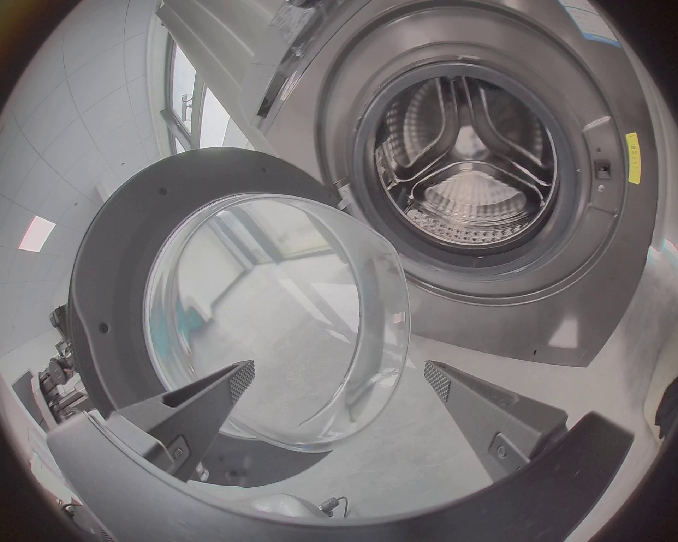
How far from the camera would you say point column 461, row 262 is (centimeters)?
It's roughly 29.9 centimeters from the lens.
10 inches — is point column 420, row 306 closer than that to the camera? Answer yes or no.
no
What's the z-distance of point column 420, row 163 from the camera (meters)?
Estimated at 0.466 meters.
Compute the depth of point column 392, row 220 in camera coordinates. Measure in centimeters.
I'd estimate 34.2 centimeters.
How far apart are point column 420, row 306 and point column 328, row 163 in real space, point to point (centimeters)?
Just about 38.2 centimeters.
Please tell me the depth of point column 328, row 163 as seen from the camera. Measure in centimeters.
Around 29.8 centimeters.
